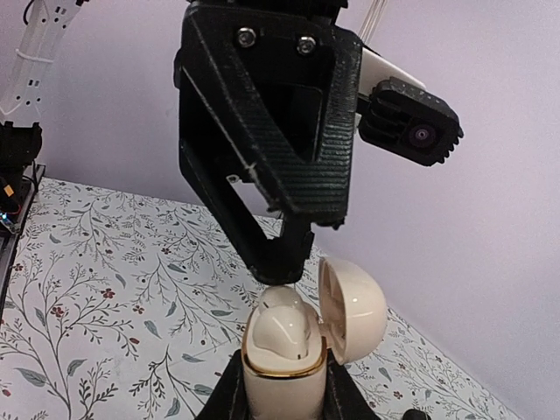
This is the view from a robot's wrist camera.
* **nearer item, the spot at pixel [302, 213] vs the spot at pixel [160, 73]:** spot at pixel [302, 213]
* **camera depth of the spot at pixel [183, 260] (mm):** 484
* **depth at the spot at pixel [361, 109] (mm):** 143
* **the spot at pixel [530, 199]-the spot at pixel [409, 318] closer to camera:** spot at pixel [530, 199]
* **Euclidean distance the spot at pixel [499, 129] to the spot at pixel [302, 213] (mm):** 685
* **the spot at pixel [499, 129] range from camera (mm):** 524
* **3D dist the spot at pixel [409, 318] to the spot at pixel [160, 73] (mm):** 805
